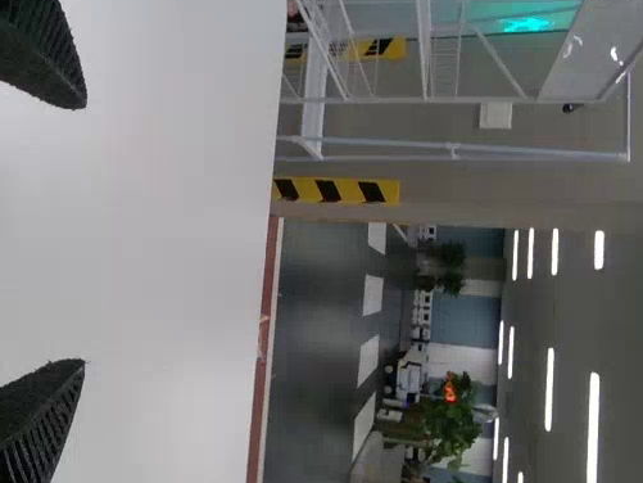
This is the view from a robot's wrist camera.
Comparing the spot at pixel (252, 357) with the spot at pixel (367, 330), the nearer to the camera is the spot at pixel (252, 357).
The straight-line distance between the spot at pixel (71, 481) and the spot at pixel (252, 357) is 0.28 meters.
The 3D distance between the spot at pixel (367, 330) and the spot at pixel (398, 202) comes to 5.23 meters.
The 3D distance between the spot at pixel (21, 197) and the spot at pixel (398, 461) comes to 10.06 meters.
Seen from the camera, the spot at pixel (21, 197) lies at a depth of 0.24 meters.
By my estimate, the spot at pixel (71, 481) is 0.29 meters from the camera.
